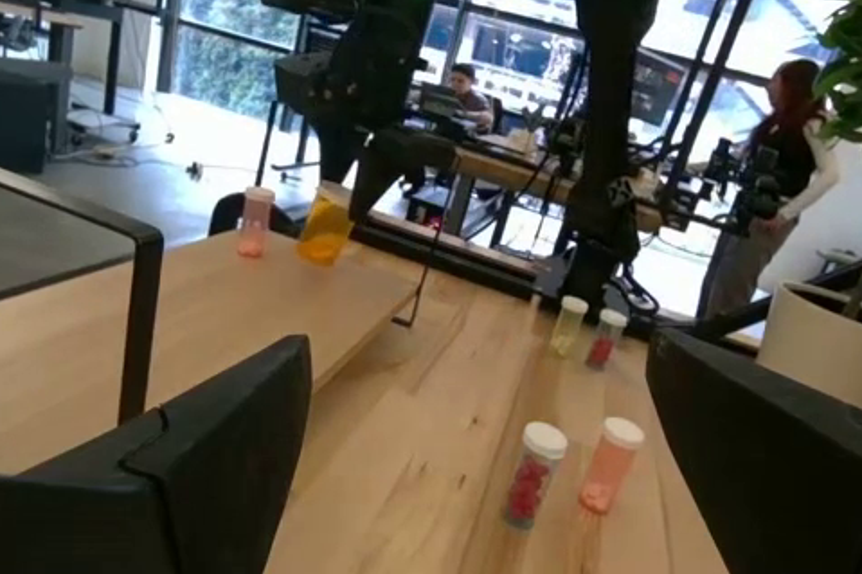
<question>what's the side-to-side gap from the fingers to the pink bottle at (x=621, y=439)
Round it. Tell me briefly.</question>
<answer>Looks like 12 centimeters right.</answer>
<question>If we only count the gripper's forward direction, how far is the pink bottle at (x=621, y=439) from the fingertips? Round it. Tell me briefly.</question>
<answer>22 centimeters forward.</answer>
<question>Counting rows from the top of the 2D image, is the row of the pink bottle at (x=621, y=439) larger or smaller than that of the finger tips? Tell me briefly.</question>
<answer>The row number is larger for the pink bottle at (x=621, y=439).</answer>
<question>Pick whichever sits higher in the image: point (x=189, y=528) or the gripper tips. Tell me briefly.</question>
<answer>In the image, the gripper tips appear higher than point (x=189, y=528).</answer>
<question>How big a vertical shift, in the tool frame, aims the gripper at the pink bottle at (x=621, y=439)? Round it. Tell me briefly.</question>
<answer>A correction of 19 centimeters down.</answer>
